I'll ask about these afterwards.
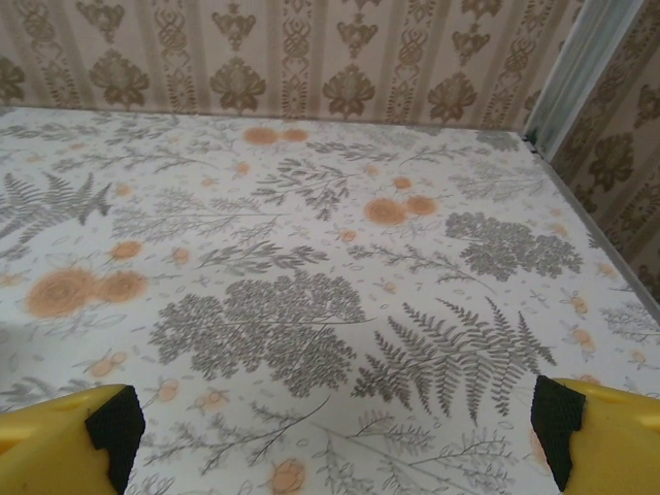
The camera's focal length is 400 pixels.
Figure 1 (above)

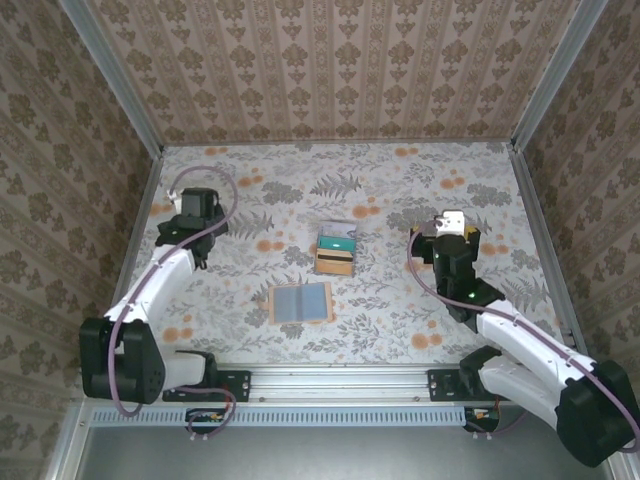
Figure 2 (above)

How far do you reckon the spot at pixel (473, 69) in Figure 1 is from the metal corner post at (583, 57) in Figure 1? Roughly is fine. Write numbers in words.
One hundred twenty-eight millimetres.

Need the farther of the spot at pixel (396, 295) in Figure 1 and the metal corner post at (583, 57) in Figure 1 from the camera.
The metal corner post at (583, 57) in Figure 1.

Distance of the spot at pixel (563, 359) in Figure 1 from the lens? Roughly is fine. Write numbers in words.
Three hundred two millimetres.

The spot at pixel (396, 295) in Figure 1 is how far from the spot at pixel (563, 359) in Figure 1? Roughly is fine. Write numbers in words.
One hundred thirty-four millimetres.

